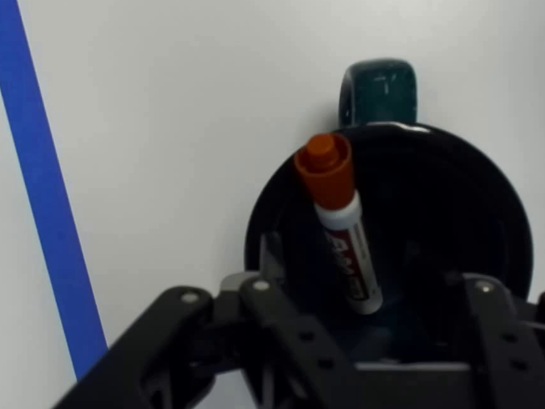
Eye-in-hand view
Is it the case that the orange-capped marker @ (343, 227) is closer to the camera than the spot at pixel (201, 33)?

Yes.

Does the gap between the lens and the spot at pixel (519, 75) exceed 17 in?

No.

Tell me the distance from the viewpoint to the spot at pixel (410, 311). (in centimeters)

20.7 cm.

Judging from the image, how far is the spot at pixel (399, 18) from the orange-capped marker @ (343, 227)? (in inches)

5.7 in.

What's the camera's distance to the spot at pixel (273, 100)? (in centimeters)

26.0 cm.

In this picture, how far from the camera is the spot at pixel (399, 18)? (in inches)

10.0 in.

